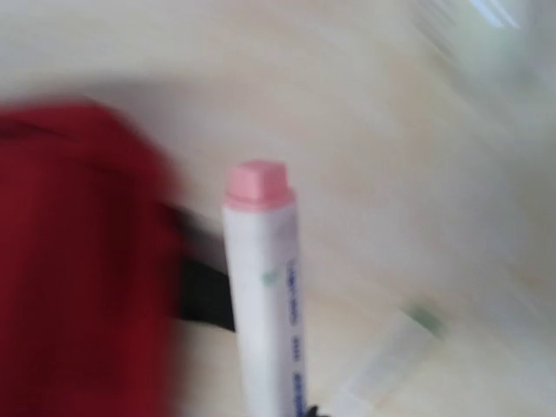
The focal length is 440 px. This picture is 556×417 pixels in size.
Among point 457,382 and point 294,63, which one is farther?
point 294,63

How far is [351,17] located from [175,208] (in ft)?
0.56

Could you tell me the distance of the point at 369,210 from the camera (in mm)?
244

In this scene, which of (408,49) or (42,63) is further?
(42,63)

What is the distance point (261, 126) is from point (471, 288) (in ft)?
0.52

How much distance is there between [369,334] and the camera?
229 mm

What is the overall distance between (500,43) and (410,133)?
0.261 feet

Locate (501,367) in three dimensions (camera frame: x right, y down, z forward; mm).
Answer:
(116, 81, 202)

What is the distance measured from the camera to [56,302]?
194 millimetres

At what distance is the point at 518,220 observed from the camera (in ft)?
0.71

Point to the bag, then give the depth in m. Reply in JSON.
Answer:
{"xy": [78, 261], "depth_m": 0.204}

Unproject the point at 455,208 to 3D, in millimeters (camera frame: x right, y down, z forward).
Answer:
(98, 0, 228)

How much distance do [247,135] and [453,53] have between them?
0.447 ft

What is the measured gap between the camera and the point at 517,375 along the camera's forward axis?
0.20 m

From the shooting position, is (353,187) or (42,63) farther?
(42,63)

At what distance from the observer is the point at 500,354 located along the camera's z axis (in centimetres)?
20.4

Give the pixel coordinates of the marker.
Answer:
(261, 295)

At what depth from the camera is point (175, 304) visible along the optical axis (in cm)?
23.1

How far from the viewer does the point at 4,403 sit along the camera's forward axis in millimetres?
168
